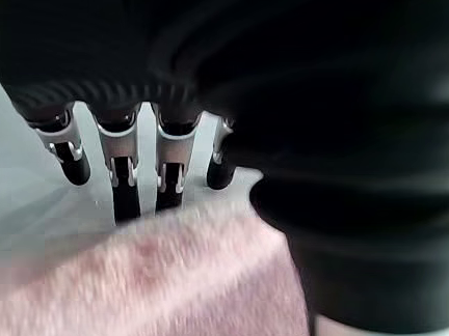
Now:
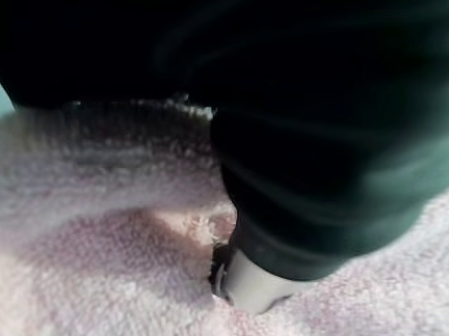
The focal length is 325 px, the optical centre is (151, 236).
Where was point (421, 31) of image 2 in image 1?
on the gripper
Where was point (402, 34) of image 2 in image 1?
on the gripper
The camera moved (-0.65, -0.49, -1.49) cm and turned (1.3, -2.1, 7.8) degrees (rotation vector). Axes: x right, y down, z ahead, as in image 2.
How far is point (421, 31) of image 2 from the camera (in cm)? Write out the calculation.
Match in image 1: it moves with the camera, so can't triangulate
Estimated depth ≈ 3.7 cm
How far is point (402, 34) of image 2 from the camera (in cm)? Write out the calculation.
Match in image 1: it moves with the camera, so can't triangulate
Estimated depth ≈ 3.8 cm
